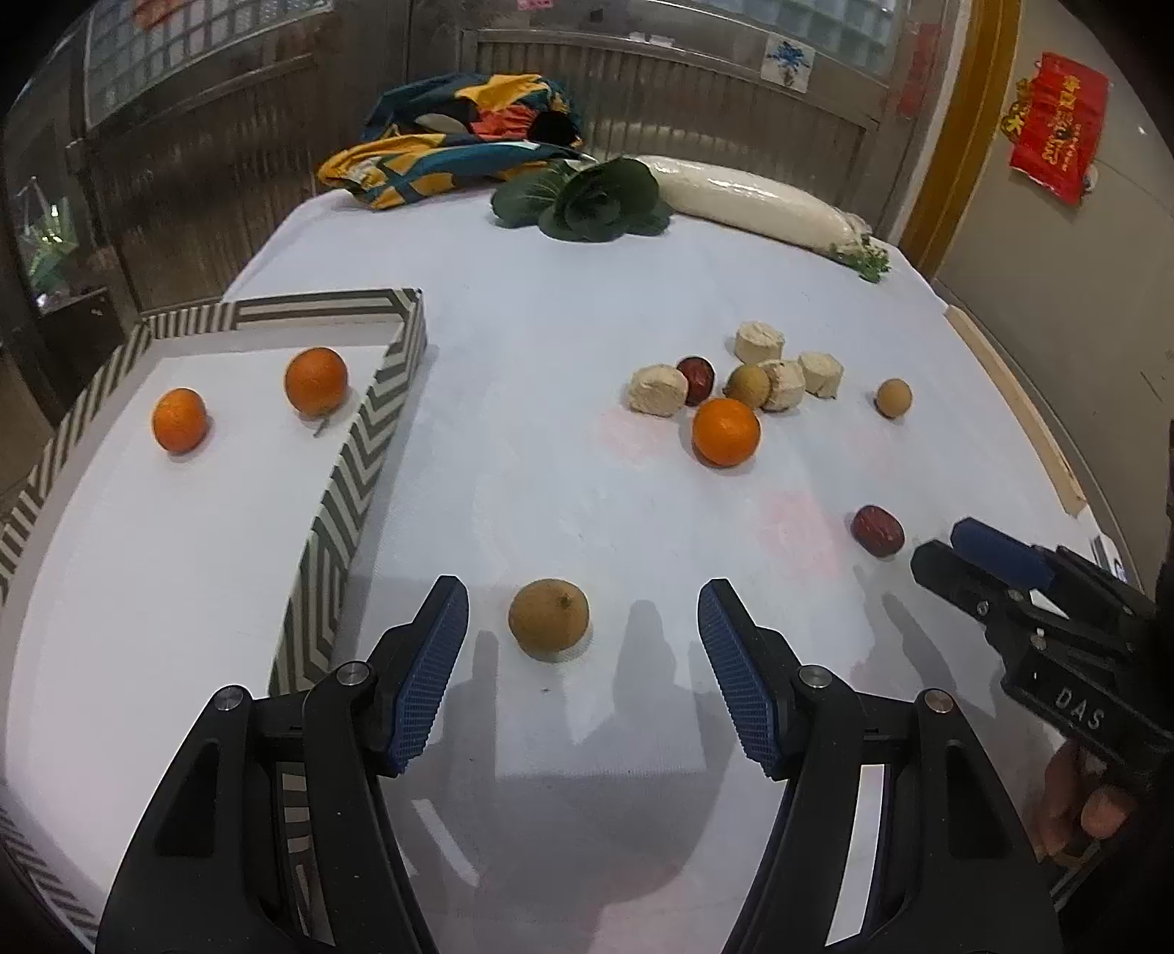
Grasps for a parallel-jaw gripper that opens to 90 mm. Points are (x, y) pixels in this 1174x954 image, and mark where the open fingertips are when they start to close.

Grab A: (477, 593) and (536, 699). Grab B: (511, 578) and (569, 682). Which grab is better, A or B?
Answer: B

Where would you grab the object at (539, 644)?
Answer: [[478, 611], [616, 632]]

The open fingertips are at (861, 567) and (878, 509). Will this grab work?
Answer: Yes

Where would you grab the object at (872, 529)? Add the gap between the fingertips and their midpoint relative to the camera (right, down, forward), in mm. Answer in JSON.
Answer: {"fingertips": [[836, 495], [909, 577]], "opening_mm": 57, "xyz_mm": [141, 27, 184]}

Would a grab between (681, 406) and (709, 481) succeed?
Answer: No

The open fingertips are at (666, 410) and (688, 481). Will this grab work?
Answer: No

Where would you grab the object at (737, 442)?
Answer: [[704, 398], [734, 500]]

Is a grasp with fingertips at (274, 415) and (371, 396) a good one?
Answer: Yes

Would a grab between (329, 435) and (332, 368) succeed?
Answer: Yes

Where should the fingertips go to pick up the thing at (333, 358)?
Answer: [[277, 408], [370, 393]]

